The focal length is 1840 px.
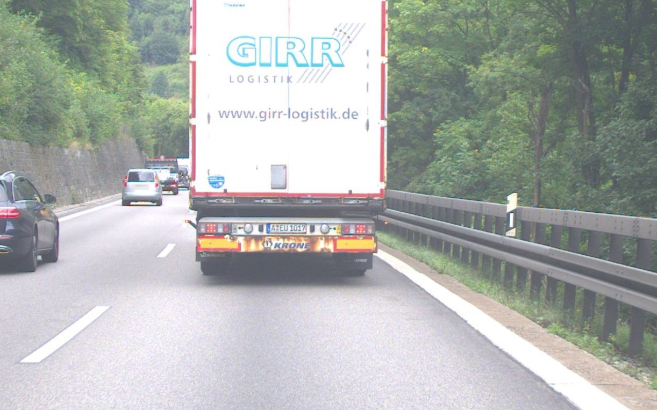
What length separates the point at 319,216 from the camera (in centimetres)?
2673

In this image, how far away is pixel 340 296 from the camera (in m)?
21.9

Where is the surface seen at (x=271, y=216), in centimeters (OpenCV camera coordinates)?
(-83, 16, 2671)

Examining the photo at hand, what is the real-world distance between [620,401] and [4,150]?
4055 cm

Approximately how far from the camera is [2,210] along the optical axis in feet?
82.0

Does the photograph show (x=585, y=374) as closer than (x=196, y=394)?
No

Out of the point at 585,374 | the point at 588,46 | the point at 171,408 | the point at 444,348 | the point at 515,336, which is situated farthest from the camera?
the point at 588,46

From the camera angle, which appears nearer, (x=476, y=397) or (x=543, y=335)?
(x=476, y=397)

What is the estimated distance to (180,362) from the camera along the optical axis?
14308 mm

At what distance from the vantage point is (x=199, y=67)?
23.0m

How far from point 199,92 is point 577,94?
2592cm

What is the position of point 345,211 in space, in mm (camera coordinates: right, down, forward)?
(214, 87, 23404)

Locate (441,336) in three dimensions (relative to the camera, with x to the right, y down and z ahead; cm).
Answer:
(103, 120, 1691)

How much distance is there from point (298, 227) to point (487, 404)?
1163 centimetres

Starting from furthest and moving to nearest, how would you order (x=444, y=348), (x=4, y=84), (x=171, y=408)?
1. (x=4, y=84)
2. (x=444, y=348)
3. (x=171, y=408)

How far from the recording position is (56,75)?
64928 mm

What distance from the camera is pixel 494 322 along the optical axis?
18504 mm

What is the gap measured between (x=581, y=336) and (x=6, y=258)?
10.4 m

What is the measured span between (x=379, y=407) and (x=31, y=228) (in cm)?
1416

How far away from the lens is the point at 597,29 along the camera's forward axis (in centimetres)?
4266

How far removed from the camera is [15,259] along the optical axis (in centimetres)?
2557

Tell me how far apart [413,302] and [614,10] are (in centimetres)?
2354

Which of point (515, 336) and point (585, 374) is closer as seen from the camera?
point (585, 374)
